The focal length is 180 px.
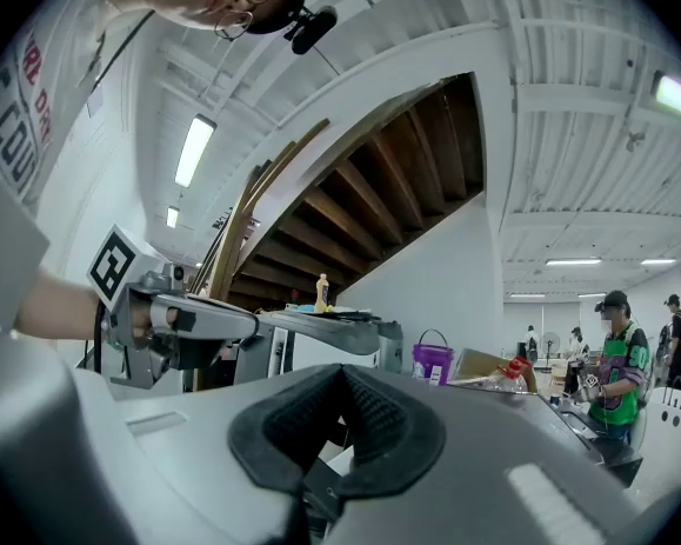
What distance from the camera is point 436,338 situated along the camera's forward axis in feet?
4.945

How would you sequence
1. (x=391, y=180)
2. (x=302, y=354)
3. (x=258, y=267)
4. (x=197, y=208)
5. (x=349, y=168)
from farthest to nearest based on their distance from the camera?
(x=197, y=208)
(x=258, y=267)
(x=391, y=180)
(x=349, y=168)
(x=302, y=354)

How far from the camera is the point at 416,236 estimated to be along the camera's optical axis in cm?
178.5

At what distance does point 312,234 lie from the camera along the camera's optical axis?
1429mm

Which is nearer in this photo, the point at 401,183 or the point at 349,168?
the point at 349,168

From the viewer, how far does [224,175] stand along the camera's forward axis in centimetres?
198.0

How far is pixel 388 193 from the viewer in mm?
1343

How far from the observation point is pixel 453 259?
158.2 centimetres

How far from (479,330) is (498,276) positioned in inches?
22.04

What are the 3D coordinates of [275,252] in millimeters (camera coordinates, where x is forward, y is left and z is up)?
(1428, 538, 168)

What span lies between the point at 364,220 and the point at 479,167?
1258 mm

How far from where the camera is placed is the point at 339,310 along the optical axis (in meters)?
0.836

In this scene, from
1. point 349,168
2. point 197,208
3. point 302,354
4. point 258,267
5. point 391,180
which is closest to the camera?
point 302,354

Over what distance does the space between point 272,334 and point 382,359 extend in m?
0.861

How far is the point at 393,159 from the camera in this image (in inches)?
43.52

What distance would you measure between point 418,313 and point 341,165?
147.0cm

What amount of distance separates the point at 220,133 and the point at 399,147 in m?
1.754

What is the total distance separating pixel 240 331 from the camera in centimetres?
15.6

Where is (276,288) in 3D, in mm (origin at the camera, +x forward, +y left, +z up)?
(1883, 698, -179)

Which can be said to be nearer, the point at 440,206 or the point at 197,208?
the point at 440,206

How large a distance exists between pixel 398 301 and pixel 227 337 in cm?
180.7

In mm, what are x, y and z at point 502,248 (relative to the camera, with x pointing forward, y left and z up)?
(2516, -2927, 447)

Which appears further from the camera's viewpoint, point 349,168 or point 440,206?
point 440,206
